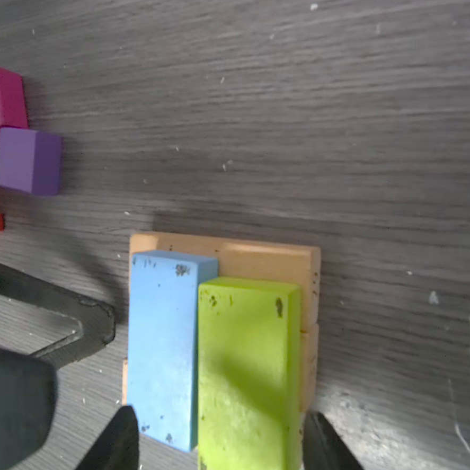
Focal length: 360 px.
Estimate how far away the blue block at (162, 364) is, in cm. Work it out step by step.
Real size ≈ 6.2 cm
Endpoints: (153, 437), (176, 252)
Size in the image = √((176 − 153)² + (437 − 252)²) = 186 px
Distance from the camera = focal length × real size ÷ size in the image = 360 × 6.2 ÷ 186 = 12.0 cm
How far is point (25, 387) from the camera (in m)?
0.071
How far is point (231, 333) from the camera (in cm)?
10.9
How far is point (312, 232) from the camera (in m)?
0.125
